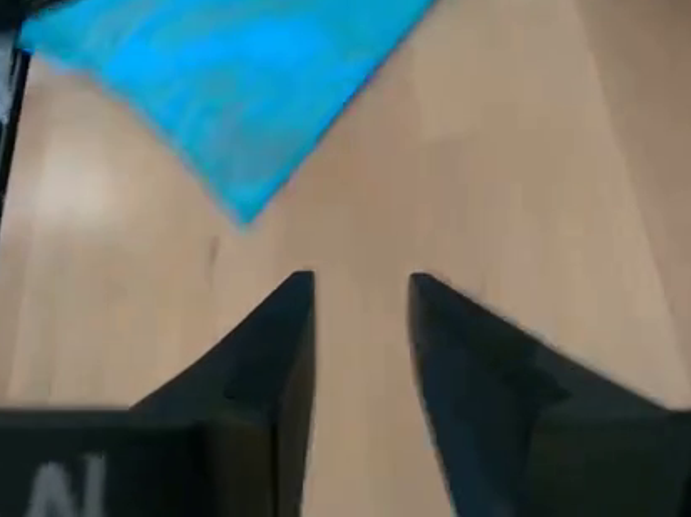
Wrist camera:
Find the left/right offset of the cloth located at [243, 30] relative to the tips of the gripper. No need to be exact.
I'd say 0.06 m to the left.
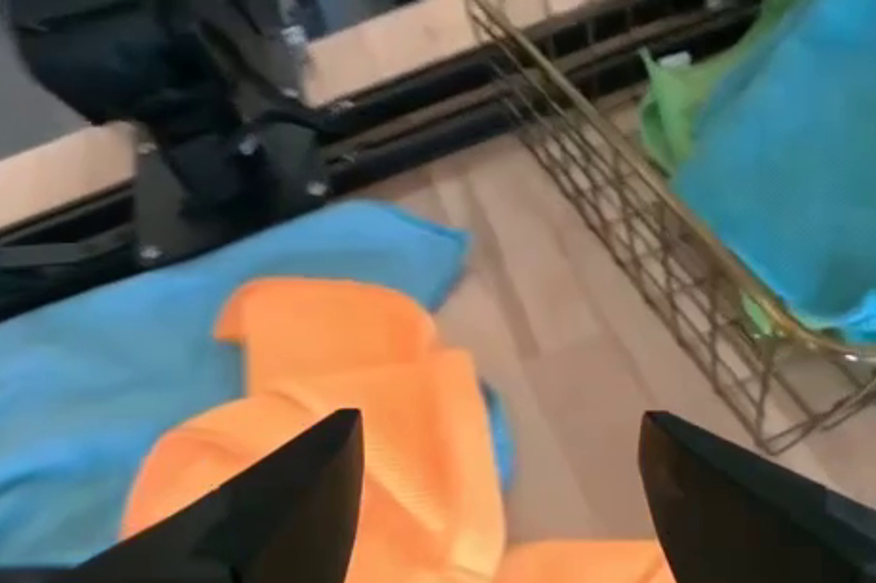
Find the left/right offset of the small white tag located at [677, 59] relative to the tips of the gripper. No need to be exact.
I'd say 0.12 m to the right.
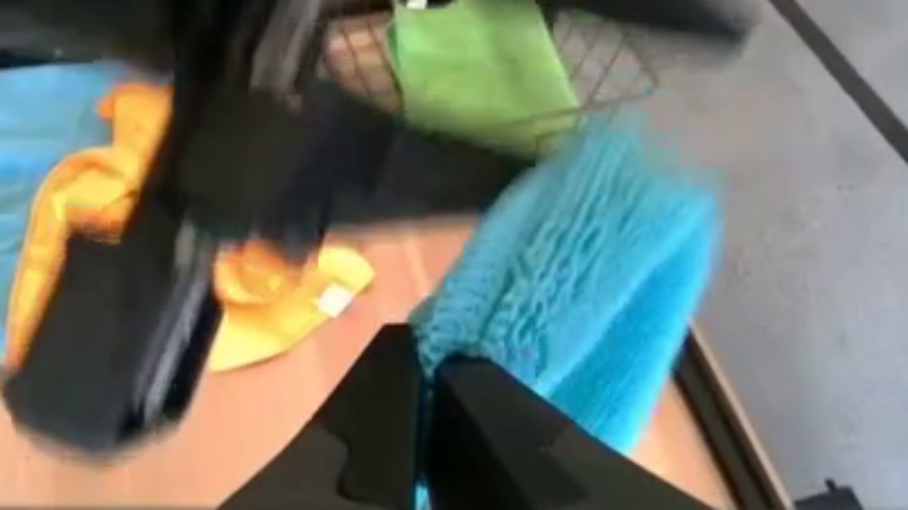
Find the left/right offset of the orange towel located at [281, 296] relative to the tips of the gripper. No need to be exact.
I'd say 0.06 m to the left.
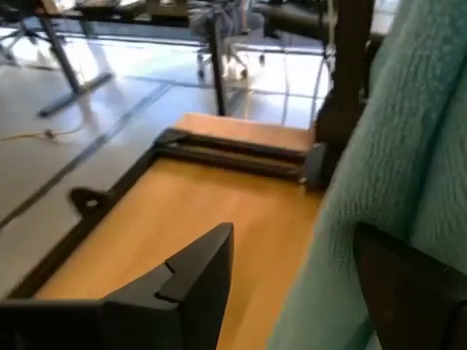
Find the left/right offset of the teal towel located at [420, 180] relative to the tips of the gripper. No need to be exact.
I'd say 0.03 m to the right.
